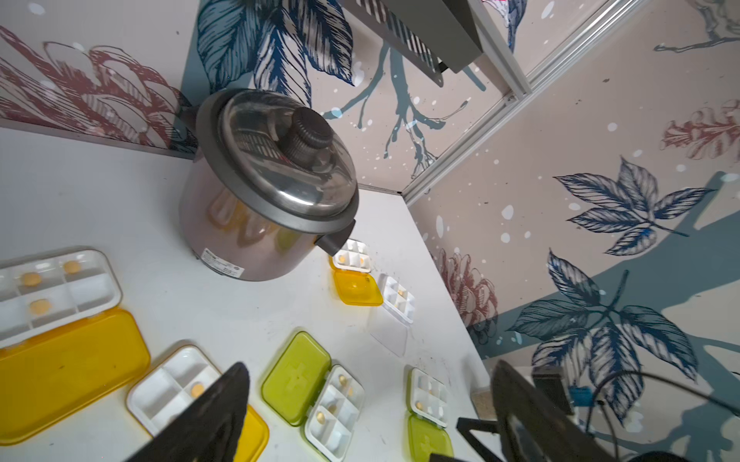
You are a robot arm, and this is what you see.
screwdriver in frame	No.
orange-yellow lid pixel	x=68, y=372
